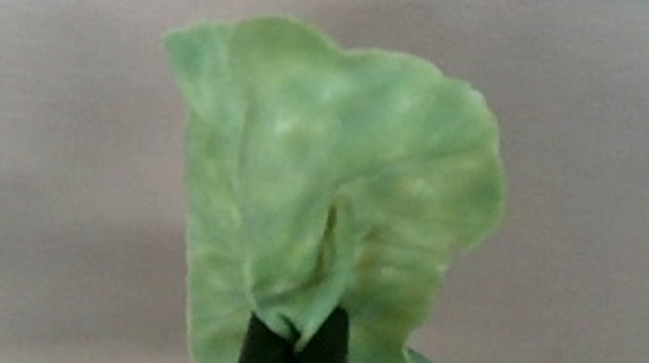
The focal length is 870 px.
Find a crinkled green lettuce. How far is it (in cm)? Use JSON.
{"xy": [342, 165], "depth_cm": 14.1}
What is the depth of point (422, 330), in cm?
26.5
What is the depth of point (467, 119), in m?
0.144
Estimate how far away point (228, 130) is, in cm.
14.4
